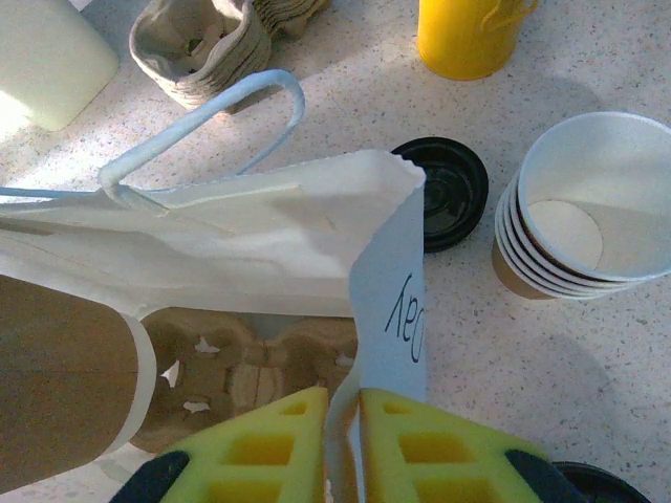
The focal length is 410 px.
For this image, is the camera closer to the loose black lid located at (446, 189) or not, when compared with the point at (228, 125)?
Options: No | Yes
Answer: Yes
Which is the closer of the two, the point at (512, 18) or the point at (61, 412)?
Options: the point at (61, 412) | the point at (512, 18)
Answer: the point at (61, 412)
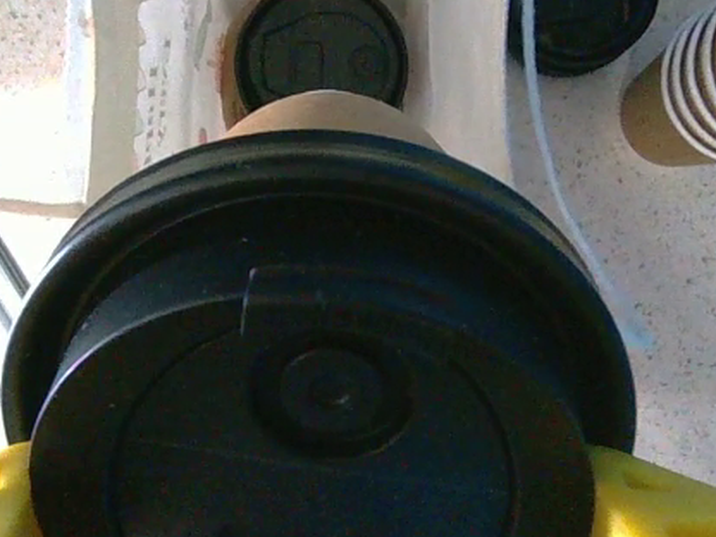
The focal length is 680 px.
For this image, is the camera closer to the point at (369, 67) or not, when compared with the point at (546, 364)?
Options: No | Yes
Answer: No
Which is the closer of the two, the point at (257, 441) or the point at (312, 21)?
Options: the point at (257, 441) | the point at (312, 21)
Answer: the point at (257, 441)
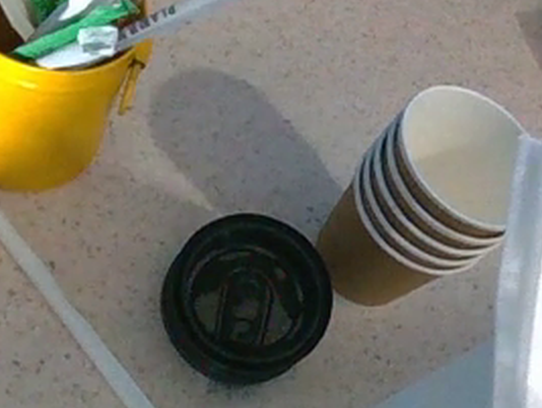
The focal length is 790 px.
For this image, is the camera closer to the point at (417, 195) or not, when compared with the round black lid located at (246, 297)?
Options: Yes | No
Answer: Yes
Which is the closer of the two, the point at (490, 70) or the point at (33, 76)?
Options: the point at (33, 76) | the point at (490, 70)
Answer: the point at (33, 76)
